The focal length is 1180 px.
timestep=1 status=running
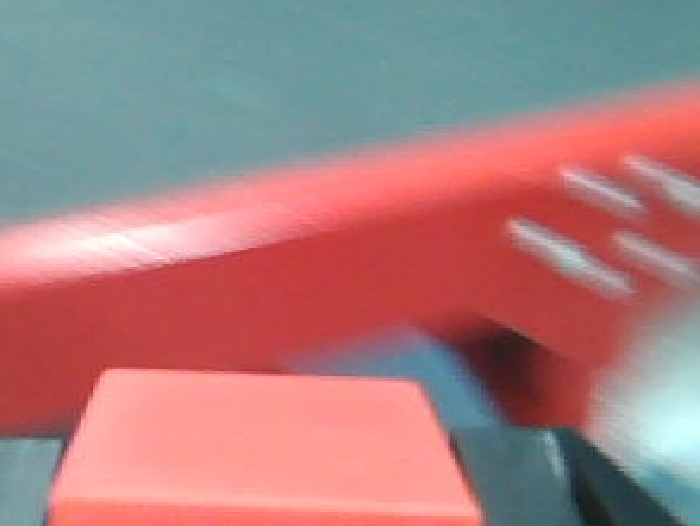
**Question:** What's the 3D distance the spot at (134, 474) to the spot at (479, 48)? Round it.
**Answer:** About 58 cm.

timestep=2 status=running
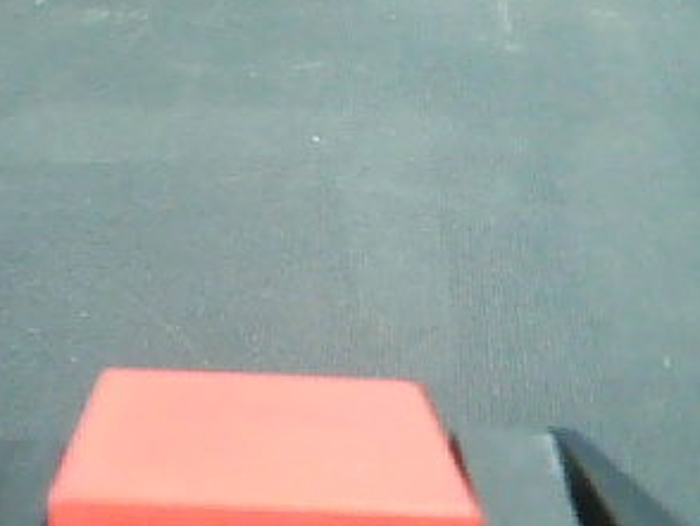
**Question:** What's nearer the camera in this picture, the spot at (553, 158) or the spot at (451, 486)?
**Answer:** The spot at (451, 486).

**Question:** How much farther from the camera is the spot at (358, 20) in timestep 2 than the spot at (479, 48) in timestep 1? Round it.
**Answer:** 15 cm.

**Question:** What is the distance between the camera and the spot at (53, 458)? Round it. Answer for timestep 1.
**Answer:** About 10 cm.

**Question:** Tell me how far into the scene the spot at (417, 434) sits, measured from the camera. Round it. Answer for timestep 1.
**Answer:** About 11 cm.

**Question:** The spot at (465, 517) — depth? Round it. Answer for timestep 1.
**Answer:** About 9 cm.

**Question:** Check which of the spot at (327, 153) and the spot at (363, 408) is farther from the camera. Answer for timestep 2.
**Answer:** The spot at (327, 153).

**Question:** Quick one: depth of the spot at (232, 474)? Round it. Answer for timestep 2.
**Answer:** About 9 cm.

